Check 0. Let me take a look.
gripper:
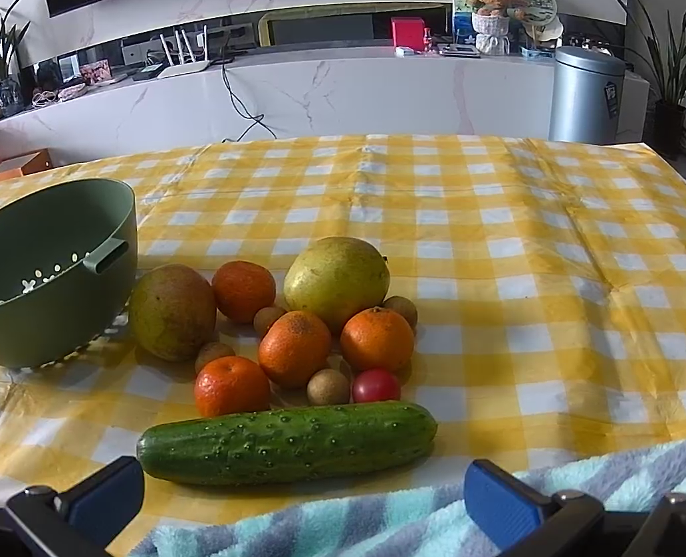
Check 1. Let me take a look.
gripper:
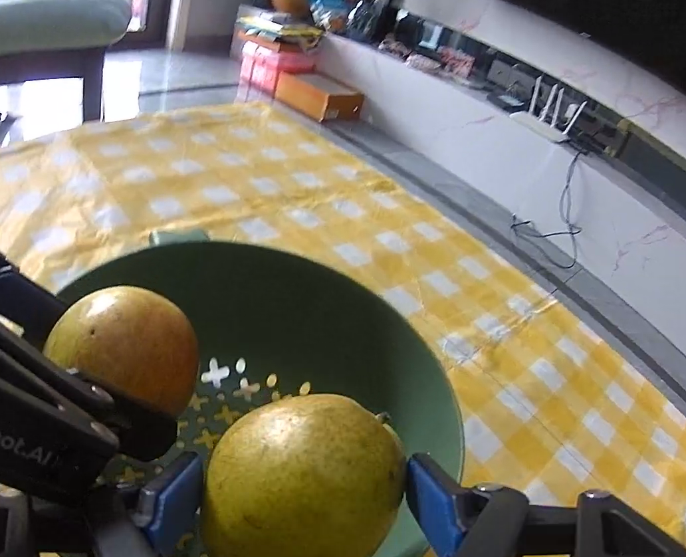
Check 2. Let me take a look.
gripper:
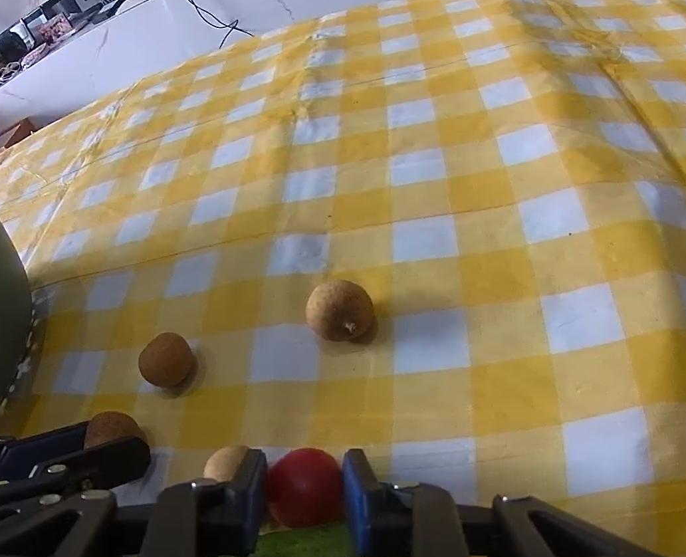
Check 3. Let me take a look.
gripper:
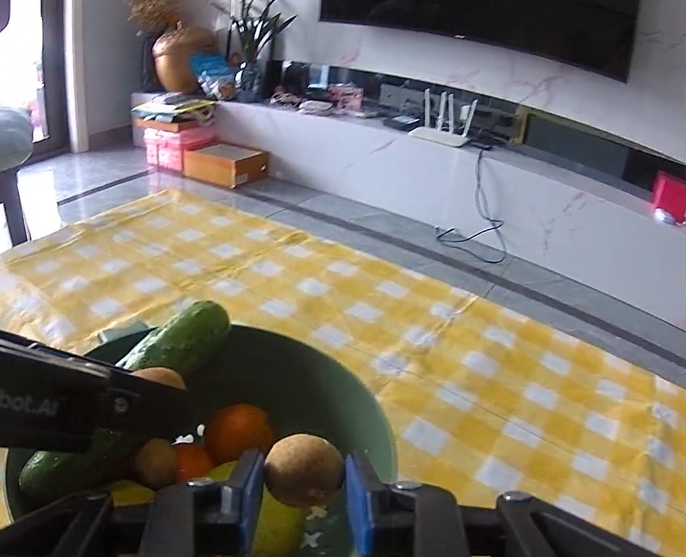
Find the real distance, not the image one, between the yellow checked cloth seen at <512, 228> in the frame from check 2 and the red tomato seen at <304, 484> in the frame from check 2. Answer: The straight-line distance between the yellow checked cloth seen at <512, 228> in the frame from check 2 and the red tomato seen at <304, 484> in the frame from check 2 is 15.1 centimeters.
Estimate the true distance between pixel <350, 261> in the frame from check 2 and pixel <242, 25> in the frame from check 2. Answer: The Euclidean distance from pixel <350, 261> in the frame from check 2 to pixel <242, 25> in the frame from check 2 measures 158.1 centimeters.
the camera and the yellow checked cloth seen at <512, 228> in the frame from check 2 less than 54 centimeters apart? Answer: yes
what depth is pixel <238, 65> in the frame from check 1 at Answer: From the lens, pixel <238, 65> in the frame from check 1 is about 232.6 centimeters away.
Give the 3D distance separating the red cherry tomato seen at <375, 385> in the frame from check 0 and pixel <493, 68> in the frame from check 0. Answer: The segment joining the red cherry tomato seen at <375, 385> in the frame from check 0 and pixel <493, 68> in the frame from check 0 has a length of 167.0 centimeters.
